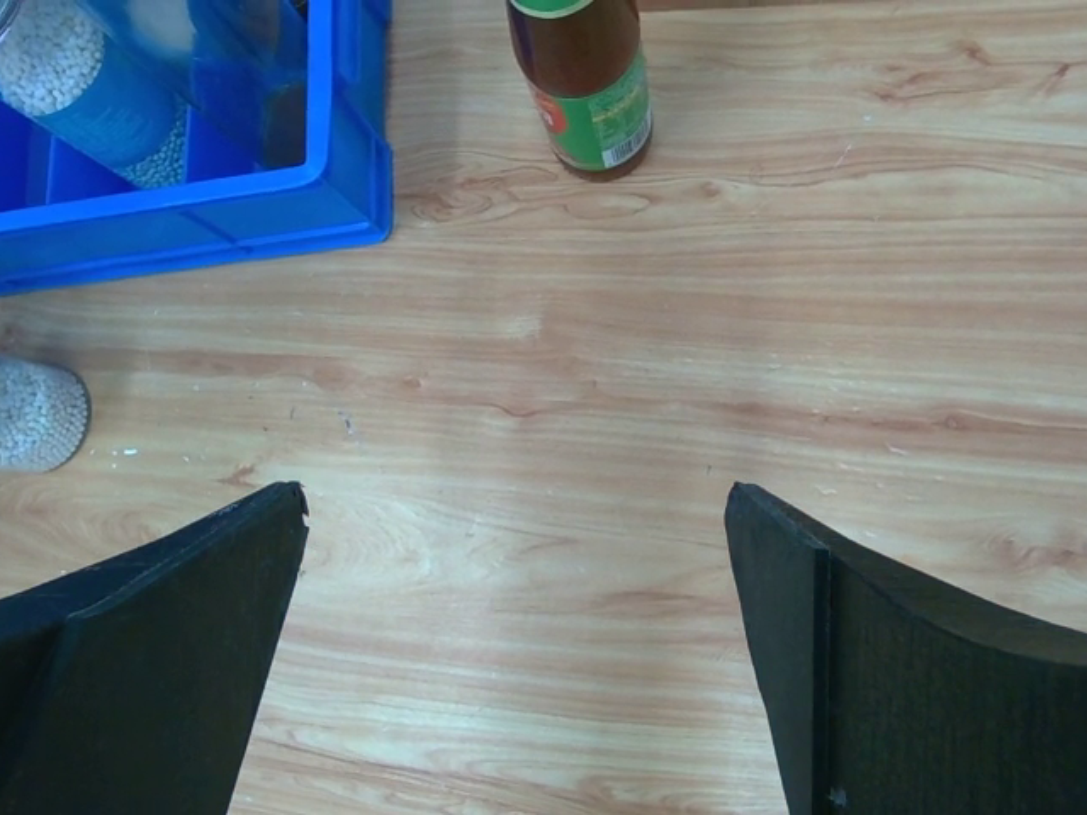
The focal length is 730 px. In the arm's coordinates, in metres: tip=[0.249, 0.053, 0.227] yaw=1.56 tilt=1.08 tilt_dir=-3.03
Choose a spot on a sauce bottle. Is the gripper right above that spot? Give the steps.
Sauce bottle: at (576, 34)
Spot straight below the gripper: (623, 531)
Error right in the image ≈ -0.002 m
Error up in the image ≈ 0.179 m
Image right, in the arm's axes = (cos(yaw), sin(yaw)) = (cos(1.56), sin(1.56)) = (0.011, 1.000)
Image up, in the arm's axes = (-sin(yaw), cos(yaw)) = (-1.000, 0.011)
Move = error right × image right + error up × image up = -0.002 × (0.011, 1.000) + 0.179 × (-1.000, 0.011) = (-0.179, 0.000) m
Target = tip + move = (0.249, 0.053) + (-0.179, 0.000) = (0.070, 0.053) m
Distance to move = √((-0.179)² + 0.000²) = 0.179 m
Lined up (within 0.02 m)? 0.179 ≥ 0.02, so no
